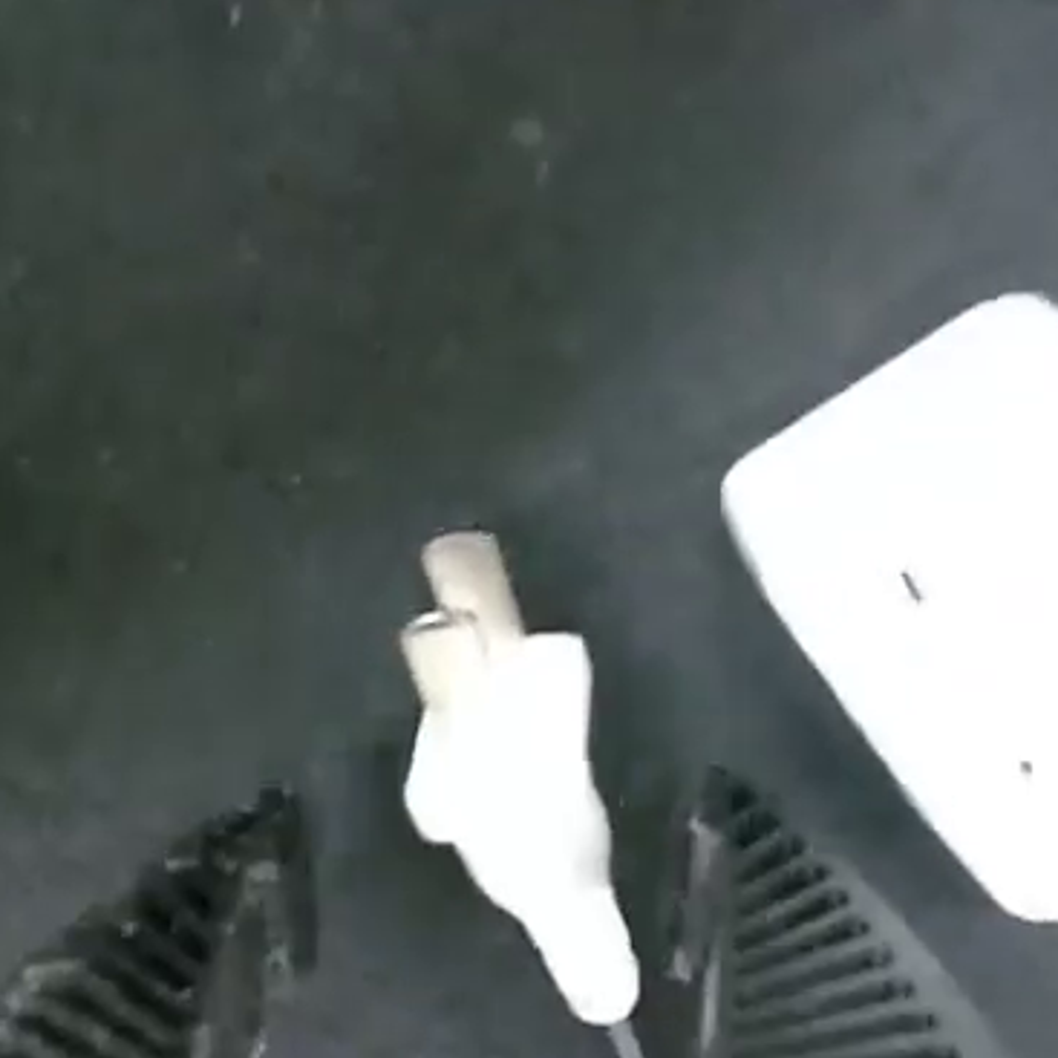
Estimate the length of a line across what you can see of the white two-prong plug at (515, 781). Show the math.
Physical span ≈ 1.8 cm
Opposite edges: (403, 799), (591, 769)
Apparent span = √((591 - 403)² + (799 - 769)²) = 190 px
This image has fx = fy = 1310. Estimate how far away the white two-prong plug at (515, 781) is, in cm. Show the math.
Depth = focal length × physical span / apparent span = 1310 × 1.8 / 190 = 12.4 cm
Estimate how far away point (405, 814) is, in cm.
13.4
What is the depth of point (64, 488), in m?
0.120
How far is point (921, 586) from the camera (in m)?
0.108
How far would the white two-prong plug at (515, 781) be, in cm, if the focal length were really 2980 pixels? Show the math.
Depth = focal length × physical span / apparent span = 2980 × 1.8 / 190 = 28.2 cm
